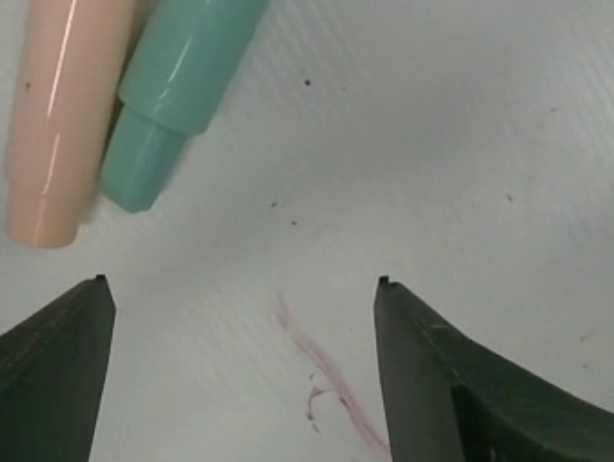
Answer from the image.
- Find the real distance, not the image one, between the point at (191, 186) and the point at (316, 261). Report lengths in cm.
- 5.5 cm
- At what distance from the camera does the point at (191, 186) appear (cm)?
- 25.8 cm
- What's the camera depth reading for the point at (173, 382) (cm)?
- 28.3 cm
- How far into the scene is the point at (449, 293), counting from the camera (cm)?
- 27.6 cm
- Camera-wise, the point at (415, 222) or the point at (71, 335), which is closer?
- The point at (71, 335)
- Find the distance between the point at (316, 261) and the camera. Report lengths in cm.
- 26.9 cm
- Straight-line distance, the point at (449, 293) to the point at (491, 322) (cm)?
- 2.1 cm
